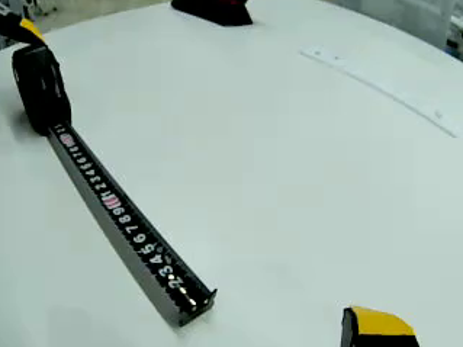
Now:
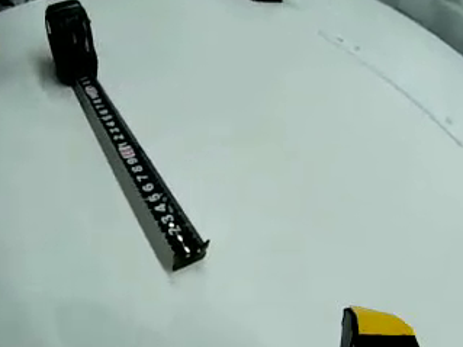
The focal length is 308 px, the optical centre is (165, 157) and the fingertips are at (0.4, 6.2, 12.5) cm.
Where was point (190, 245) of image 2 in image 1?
[195, 296]
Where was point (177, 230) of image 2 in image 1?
[179, 281]
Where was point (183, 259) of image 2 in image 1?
[190, 312]
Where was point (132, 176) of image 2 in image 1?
[120, 227]
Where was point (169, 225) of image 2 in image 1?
[168, 278]
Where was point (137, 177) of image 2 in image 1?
[125, 228]
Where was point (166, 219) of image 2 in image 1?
[164, 272]
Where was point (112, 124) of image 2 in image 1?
[92, 172]
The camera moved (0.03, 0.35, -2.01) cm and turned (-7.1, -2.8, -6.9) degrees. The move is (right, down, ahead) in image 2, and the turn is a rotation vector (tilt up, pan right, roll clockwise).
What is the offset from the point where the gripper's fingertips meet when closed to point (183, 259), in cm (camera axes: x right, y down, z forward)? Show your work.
Match in image 1: (190, 312)
Lens distortion: too large to triangulate
Depth ≈ 18.9 cm
Right of the camera ≈ 1.2 cm
Down from the camera ≈ 6.5 cm
Offset = (right, down, depth) - fingertips = (1.2, 6.5, 18.9) - (0.4, 6.2, 12.5) = (0.8, 0.3, 6.4) cm
Would closing now pinch that exact spot? no
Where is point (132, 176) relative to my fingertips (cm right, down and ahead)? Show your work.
Match in image 1: (120, 227)
Lens distortion: small
Corrected for the turn = (120, 227) rotated by (7.1, 2.8, 6.9) degrees = (130, 183)
Parallax in y = 183 - 176 = 7 px, too small to triangulate
Depth ≈ 23.3 cm
Right of the camera = (x - centre x) * depth / focal length = (132 - 165) * 23.3 / 308 = -2.5 cm
Down from the camera = (y - centre y) * depth / focal length = (176 - 157) * 23.3 / 308 = 1.4 cm
Offset = (right, down, depth) - fingertips = (-2.5, 1.4, 23.3) - (0.4, 6.2, 12.5) = (-2.9, -4.8, 10.8) cm
Would closing now pinch that exact spot? no
